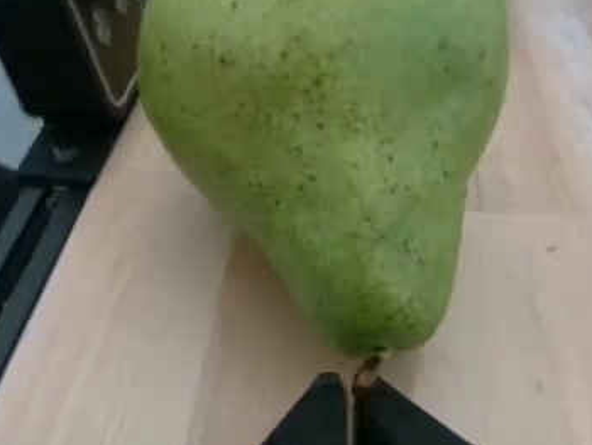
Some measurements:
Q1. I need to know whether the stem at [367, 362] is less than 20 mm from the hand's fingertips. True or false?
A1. True

